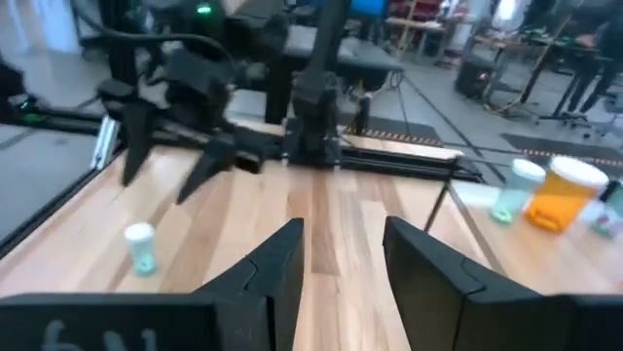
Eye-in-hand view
Need depth of the spot at [196, 155] from the camera.
63.1 cm
Need depth of the spot at [191, 117] from the camera.
34.1 cm
Need depth of the spot at [445, 81] from the camera.
500.1 cm
Need depth of the spot at [50, 157] from the camera.
55.1 cm
Need depth of the spot at [295, 314] from the camera.
8.8 cm
Need depth of the spot at [422, 248] from the camera.
7.9 cm
